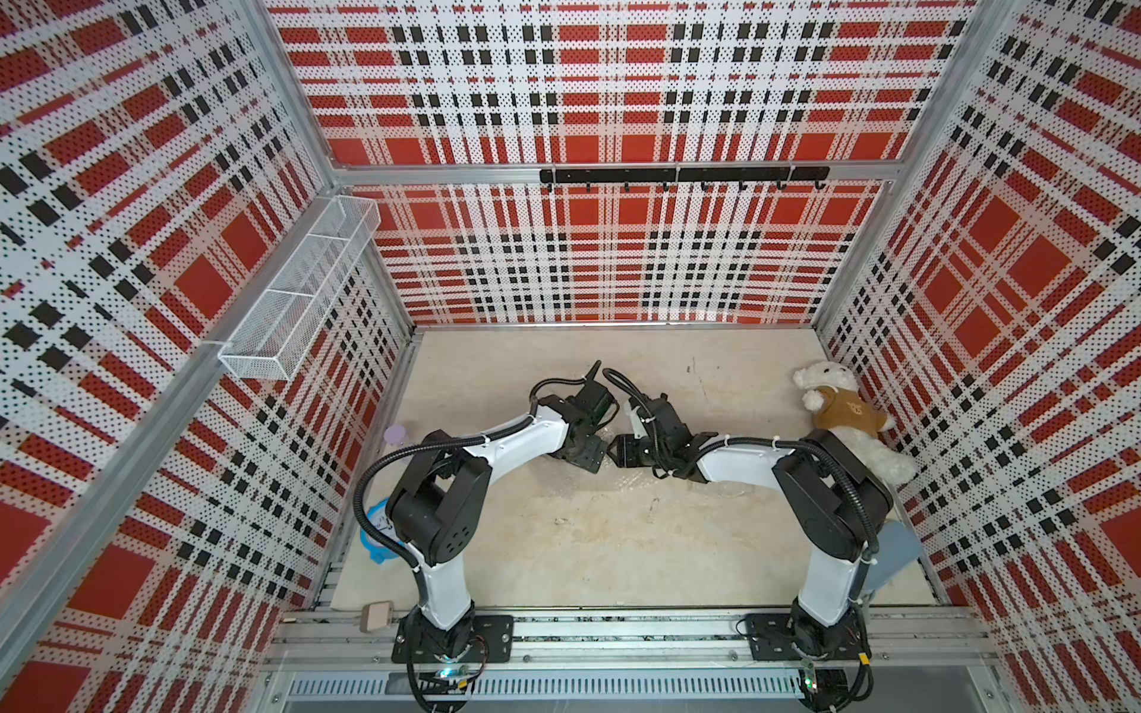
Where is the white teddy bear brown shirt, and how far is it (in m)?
(831, 391), 0.981 m
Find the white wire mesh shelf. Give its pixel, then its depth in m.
(316, 268), 0.815 m
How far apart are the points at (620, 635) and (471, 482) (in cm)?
47.7
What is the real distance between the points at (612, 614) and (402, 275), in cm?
93.5
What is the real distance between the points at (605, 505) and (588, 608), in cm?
19.2
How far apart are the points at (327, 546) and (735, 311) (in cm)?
115.2
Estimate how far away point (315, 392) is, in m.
0.88
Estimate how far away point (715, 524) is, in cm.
88.1
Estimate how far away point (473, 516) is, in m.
0.50
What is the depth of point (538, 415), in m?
0.64
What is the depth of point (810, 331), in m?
1.25
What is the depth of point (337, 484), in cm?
95.1
